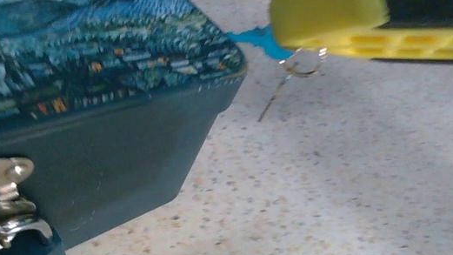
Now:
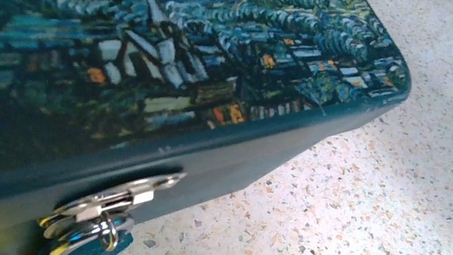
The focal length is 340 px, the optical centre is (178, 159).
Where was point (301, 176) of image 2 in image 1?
[214, 210]
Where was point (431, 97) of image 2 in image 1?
[377, 130]
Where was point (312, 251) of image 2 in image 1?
out of view
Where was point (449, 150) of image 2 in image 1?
[401, 178]
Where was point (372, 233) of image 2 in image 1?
out of view
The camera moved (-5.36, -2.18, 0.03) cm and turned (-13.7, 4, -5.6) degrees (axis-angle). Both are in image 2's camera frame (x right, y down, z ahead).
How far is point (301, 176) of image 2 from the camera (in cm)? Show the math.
In image 1: (214, 210)
Lens distortion: small
Corrected for the turn = (214, 210) rotated by (13.7, -4, 5.6) degrees = (189, 130)
Parallax in x = 189 − 301 = -112 px
Pixels from centre = 189 − 178 = 11 px
Depth = (focal length × move right − pixels from centre × move ahead) ÷ parallax = (340 × (-5.36) − 11 × 0.03) ÷ (-112) = (-1822.4 − 0.33) ÷ (-112) = -1822.73 ÷ (-112) = 16.3 cm
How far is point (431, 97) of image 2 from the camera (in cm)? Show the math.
In image 1: (377, 130)
Lens distortion: small
Corrected for the turn = (377, 130) rotated by (13.7, -4, 5.6) degrees = (360, 67)
Parallax in x = 360 − 431 = -71 px
Pixels from centre = 360 − 178 = 182 px
Depth = (focal length × move right − pixels from centre × move ahead) ÷ parallax = (340 × (-5.36) − 182 × 0.03) ÷ (-71) = (-1822.4 − 5.46) ÷ (-71) = -1827.86 ÷ (-71) = 25.7 cm
